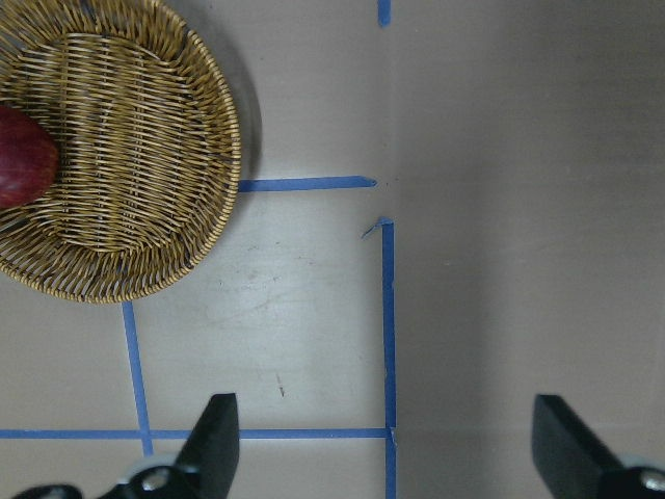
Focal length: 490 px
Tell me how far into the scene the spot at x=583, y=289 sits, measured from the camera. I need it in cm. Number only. 42.2
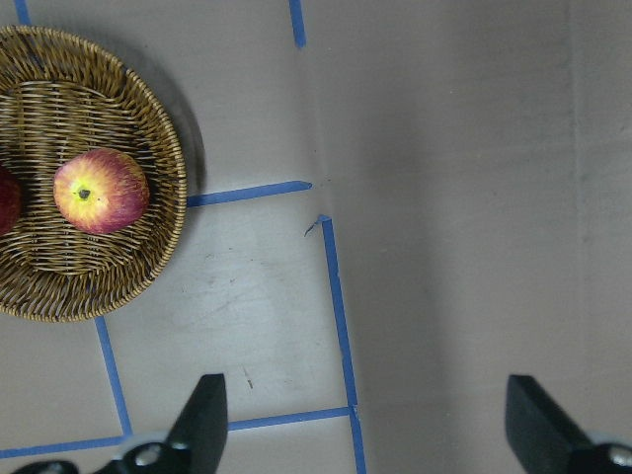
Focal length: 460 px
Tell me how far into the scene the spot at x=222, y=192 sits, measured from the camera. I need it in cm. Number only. 43.3
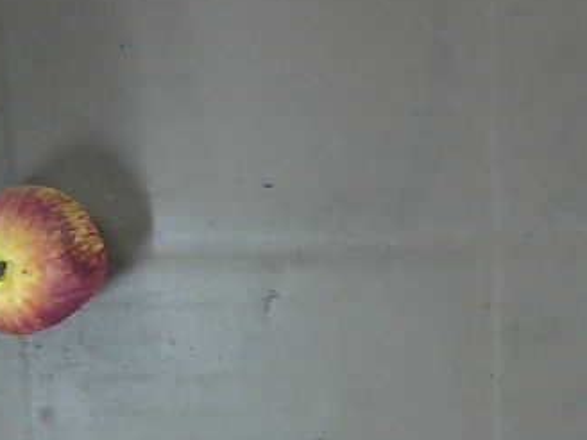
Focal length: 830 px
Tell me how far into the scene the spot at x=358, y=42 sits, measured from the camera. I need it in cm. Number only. 42.6
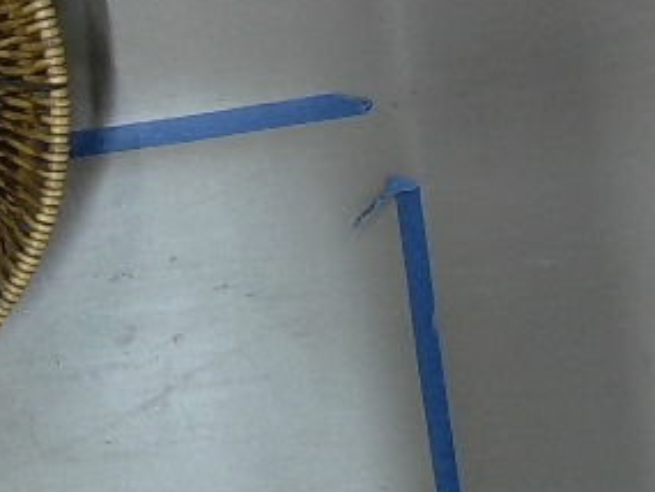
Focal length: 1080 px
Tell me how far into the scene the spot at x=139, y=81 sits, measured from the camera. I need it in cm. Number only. 41.3
